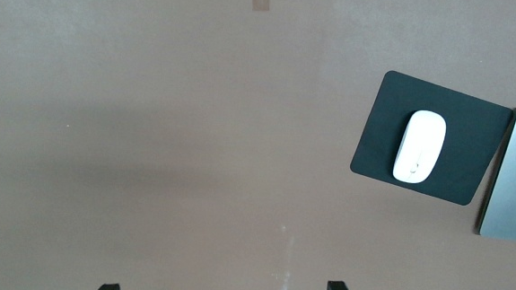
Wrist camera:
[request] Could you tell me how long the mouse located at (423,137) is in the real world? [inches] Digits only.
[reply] 4.3
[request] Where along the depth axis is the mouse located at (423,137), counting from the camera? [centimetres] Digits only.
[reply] 50.0
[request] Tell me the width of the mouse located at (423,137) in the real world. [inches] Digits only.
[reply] 2.4
